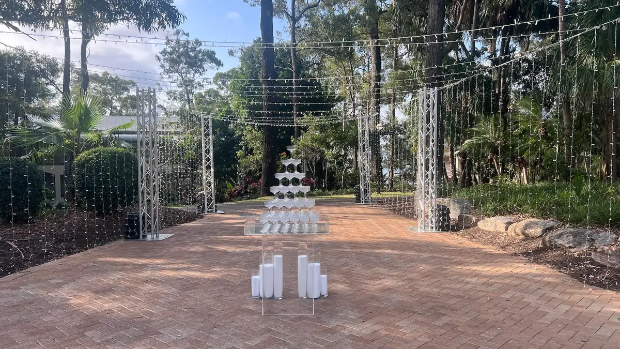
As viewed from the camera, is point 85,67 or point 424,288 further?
point 85,67

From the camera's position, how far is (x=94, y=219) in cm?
843

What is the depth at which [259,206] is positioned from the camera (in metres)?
13.5

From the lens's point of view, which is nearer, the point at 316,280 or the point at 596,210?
the point at 316,280

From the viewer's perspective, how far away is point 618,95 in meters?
7.74

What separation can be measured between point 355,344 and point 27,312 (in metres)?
3.15

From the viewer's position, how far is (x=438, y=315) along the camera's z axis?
3467mm

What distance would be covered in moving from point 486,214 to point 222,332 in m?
6.78

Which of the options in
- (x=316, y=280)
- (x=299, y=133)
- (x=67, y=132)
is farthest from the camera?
(x=299, y=133)

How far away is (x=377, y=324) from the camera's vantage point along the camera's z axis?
3250 mm

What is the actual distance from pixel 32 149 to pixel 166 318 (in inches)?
360

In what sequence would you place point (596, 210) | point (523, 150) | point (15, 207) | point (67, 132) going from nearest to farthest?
1. point (596, 210)
2. point (15, 207)
3. point (67, 132)
4. point (523, 150)

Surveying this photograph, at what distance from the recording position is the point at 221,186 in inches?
690

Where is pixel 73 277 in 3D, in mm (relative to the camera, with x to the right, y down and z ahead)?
(-3019, 1317, 4727)

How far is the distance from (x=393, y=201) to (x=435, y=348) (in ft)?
41.3

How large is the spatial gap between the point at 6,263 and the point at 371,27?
59.8 feet

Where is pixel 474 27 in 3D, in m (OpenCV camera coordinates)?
(6.56, -5.85, 14.79)

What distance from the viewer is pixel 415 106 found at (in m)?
13.6

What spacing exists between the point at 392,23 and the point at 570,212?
45.8 ft

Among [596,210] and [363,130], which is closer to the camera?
[596,210]

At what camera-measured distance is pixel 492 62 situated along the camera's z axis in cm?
1574

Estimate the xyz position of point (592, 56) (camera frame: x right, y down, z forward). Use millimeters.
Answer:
(6328, -2652, 8312)

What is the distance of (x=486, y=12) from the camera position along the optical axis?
1427 cm
